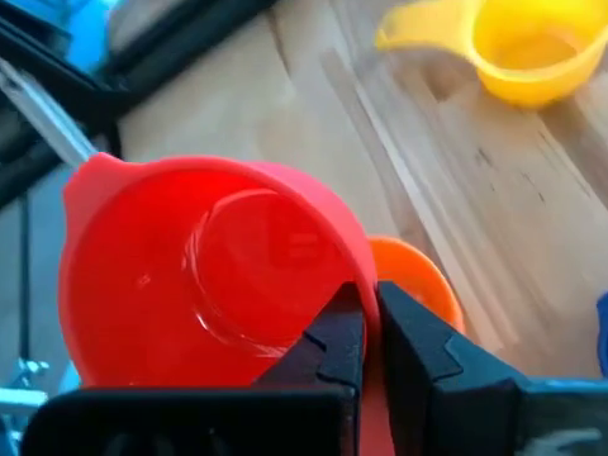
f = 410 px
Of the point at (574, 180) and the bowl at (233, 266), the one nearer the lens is the bowl at (233, 266).
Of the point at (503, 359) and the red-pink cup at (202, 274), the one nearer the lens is the red-pink cup at (202, 274).
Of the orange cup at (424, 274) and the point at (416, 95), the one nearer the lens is the orange cup at (424, 274).
